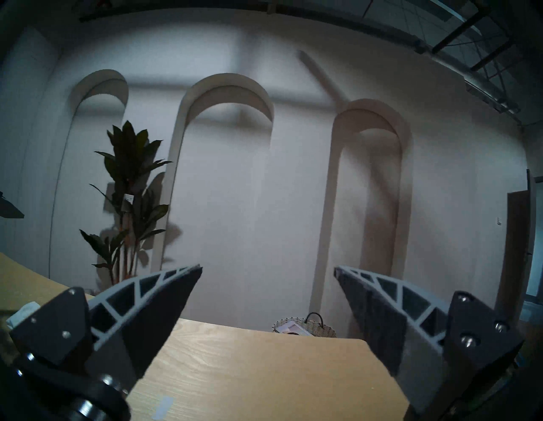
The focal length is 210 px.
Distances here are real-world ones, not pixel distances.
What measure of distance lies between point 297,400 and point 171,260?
5.833ft

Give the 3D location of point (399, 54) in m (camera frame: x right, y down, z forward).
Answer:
(1.384, -1.641, 1.823)

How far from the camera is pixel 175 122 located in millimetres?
1627

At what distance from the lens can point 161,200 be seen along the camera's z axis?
1623 millimetres

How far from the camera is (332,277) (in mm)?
1835

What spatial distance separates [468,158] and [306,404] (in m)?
2.699

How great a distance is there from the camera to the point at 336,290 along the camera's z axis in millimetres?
1830

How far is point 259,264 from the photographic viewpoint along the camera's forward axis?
162.8cm

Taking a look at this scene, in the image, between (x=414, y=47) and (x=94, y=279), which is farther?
(x=414, y=47)

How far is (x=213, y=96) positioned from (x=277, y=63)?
25.97 inches

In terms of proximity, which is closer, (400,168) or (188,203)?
(188,203)

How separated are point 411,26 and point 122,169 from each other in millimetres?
3838

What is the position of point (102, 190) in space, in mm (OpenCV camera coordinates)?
(-1535, -184, 1732)

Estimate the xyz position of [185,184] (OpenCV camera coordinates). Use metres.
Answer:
(-0.740, -0.223, 1.812)

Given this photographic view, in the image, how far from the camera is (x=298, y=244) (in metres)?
1.648

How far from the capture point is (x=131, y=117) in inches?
63.06

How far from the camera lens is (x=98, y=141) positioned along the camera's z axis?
1.751m

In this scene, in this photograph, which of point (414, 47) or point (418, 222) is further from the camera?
point (414, 47)

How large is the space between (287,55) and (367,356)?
217.5cm

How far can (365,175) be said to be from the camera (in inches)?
75.27

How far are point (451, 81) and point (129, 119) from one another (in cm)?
337.2
